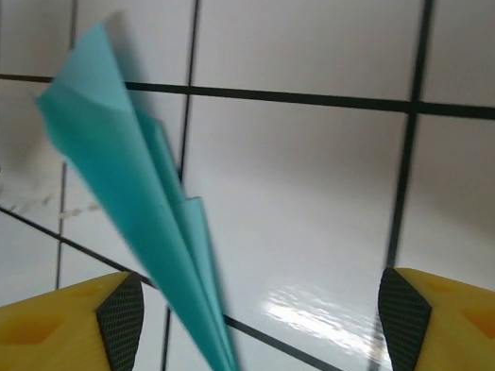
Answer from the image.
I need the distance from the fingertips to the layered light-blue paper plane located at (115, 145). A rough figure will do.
0.13 meters.
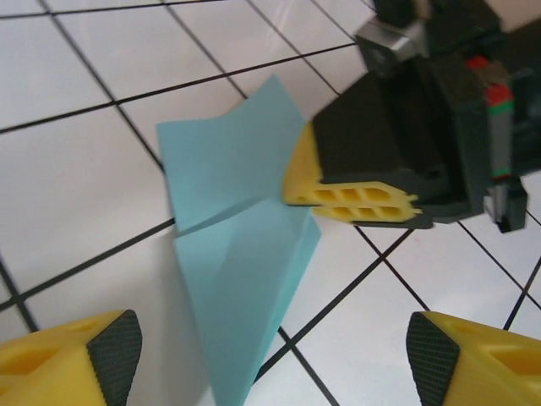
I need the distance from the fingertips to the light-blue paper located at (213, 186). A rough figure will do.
0.15 meters.
